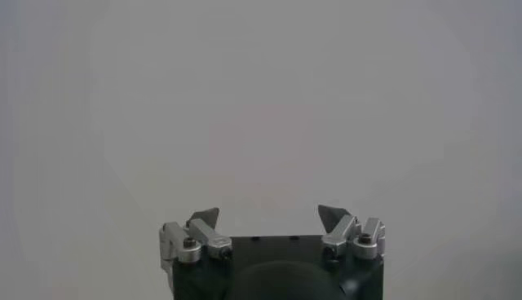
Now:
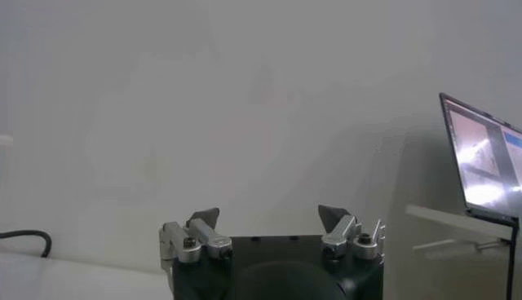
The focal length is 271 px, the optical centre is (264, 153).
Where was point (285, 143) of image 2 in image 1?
hidden
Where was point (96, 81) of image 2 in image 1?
[141, 225]
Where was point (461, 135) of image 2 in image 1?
out of view
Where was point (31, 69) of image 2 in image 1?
[78, 221]
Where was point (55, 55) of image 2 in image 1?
[101, 202]
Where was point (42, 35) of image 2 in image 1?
[90, 183]
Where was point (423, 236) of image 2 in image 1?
out of view
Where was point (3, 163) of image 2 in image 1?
out of view
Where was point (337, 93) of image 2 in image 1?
[420, 200]
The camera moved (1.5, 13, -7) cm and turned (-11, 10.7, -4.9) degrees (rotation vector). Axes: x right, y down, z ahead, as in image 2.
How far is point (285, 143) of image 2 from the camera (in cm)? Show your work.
Same point in image 1: hidden, so can't triangulate
Depth by eye ≈ 52.6 cm
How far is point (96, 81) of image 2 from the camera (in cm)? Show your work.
Same point in image 1: (141, 225)
Lens distortion: small
With the camera's turn undone = (141, 225) rotated by (11, -10.7, 4.9) degrees = (74, 162)
Disparity in y = 162 - 81 = 81 px
Pixels from centre = 162 - 153 = 9 px
Depth = (focal length · move down - pixels from centre · move ahead) / disparity = (271 · 13 - 9 · (-7)) / 81 = (3523 - (-63)) / 81 = 3586 / 81 = 44.3 cm
